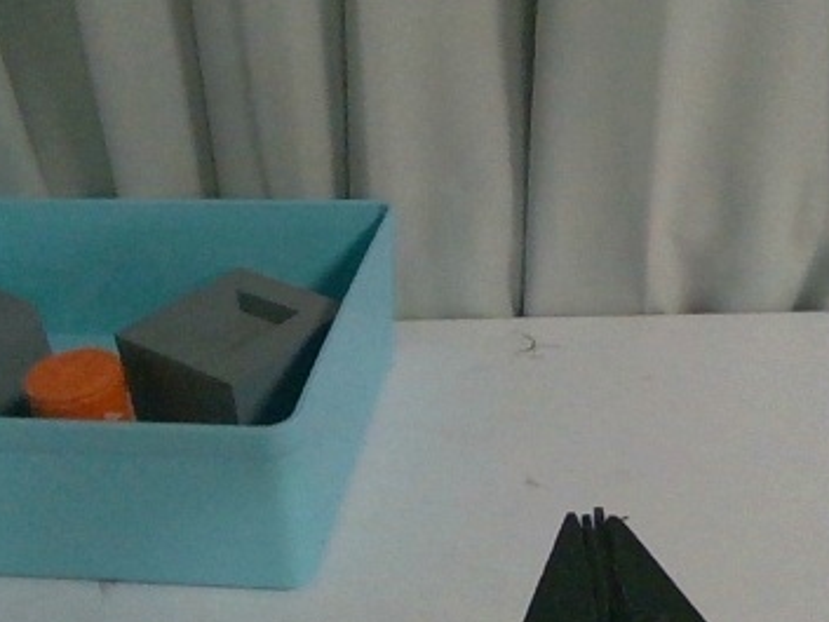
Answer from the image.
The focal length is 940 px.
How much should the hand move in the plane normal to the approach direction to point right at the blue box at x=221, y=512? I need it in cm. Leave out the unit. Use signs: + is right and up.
[-12.2, -20.6]
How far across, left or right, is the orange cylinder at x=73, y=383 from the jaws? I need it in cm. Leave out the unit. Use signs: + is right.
-21.1
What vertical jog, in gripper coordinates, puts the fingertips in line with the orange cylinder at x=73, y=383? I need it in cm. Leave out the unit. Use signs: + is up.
-18.6
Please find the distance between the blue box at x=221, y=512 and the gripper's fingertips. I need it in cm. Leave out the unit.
33.6
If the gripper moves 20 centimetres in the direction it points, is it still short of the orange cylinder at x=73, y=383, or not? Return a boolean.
true
